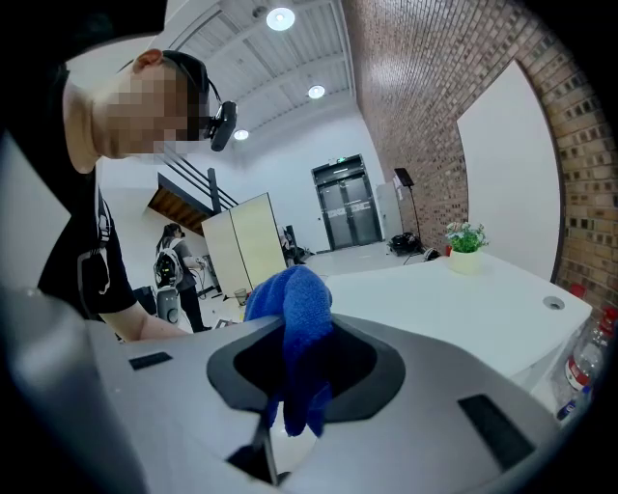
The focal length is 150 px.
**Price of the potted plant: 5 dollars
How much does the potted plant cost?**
The potted plant costs 5 dollars.

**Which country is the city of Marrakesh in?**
Marrakesh is in Morocco.

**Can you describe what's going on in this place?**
This is a bright indoor space with a high ceiling, where a person in a black top with a device worn on the head stands close to the camera. A fuzzy blue item is held in front, near a white table with a potted plant on it. Further back, another person with a backpack stands near some pale panels.

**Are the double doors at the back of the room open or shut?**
They look shut.

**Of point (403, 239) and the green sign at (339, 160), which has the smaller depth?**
Point (403, 239), it seems.

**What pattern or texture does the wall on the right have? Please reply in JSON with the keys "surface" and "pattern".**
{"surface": "right wall", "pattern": "brick"}

